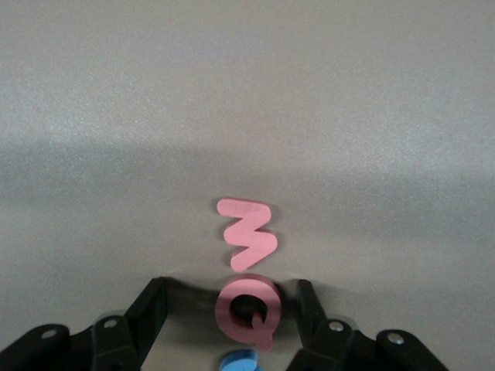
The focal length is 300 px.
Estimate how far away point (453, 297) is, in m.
0.15
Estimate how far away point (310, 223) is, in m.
0.15
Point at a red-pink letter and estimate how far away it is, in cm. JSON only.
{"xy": [260, 243], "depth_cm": 14.2}
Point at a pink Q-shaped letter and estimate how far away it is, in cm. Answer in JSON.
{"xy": [253, 285], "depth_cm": 14.2}
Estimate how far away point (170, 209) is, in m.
0.15
